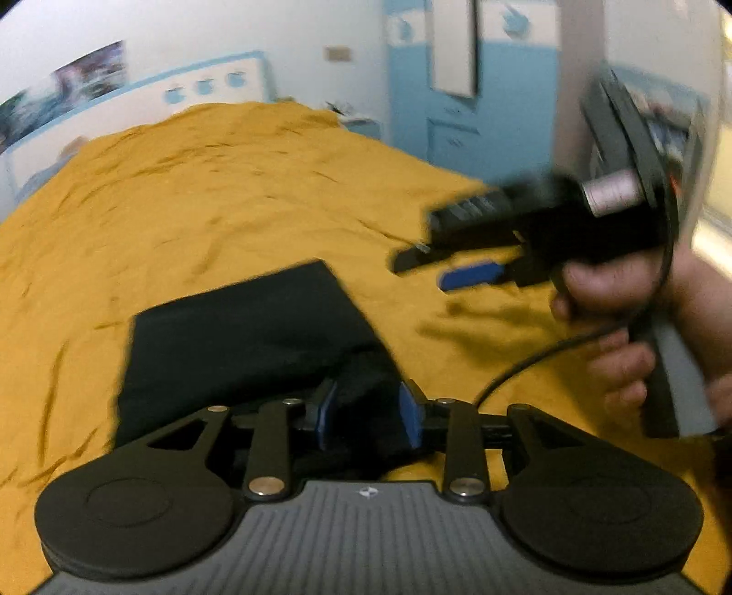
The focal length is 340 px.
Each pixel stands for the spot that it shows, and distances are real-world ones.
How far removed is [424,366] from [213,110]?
1.35m

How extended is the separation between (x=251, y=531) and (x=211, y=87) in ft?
5.92

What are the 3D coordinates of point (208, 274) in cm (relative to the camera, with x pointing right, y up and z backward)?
(-19.6, 4.3, -39.3)

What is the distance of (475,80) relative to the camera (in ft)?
4.03

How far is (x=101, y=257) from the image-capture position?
0.49m

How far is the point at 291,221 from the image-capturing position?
1.598 ft

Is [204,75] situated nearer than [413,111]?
Yes

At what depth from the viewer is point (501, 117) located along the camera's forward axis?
4.110 feet

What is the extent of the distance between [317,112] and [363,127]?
0.40m

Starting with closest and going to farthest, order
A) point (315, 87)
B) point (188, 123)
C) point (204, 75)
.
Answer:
point (188, 123) < point (204, 75) < point (315, 87)

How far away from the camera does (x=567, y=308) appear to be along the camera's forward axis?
156 millimetres

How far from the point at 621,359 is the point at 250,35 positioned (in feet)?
6.32

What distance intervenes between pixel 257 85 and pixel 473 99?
1043 mm

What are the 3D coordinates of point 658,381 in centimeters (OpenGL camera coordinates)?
(14.0, -3.5, -11.8)

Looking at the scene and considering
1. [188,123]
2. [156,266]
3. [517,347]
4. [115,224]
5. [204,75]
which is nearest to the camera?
[517,347]

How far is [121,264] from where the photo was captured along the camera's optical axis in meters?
0.45

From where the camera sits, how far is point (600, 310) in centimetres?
13.9

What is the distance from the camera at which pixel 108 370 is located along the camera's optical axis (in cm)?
28.5

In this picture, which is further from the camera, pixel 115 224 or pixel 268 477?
pixel 115 224

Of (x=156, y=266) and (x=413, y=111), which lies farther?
(x=413, y=111)

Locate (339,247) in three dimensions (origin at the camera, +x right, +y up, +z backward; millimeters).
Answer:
(-34, 75, -419)

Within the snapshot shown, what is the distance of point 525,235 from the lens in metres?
0.15

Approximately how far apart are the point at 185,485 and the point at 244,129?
1.25 metres
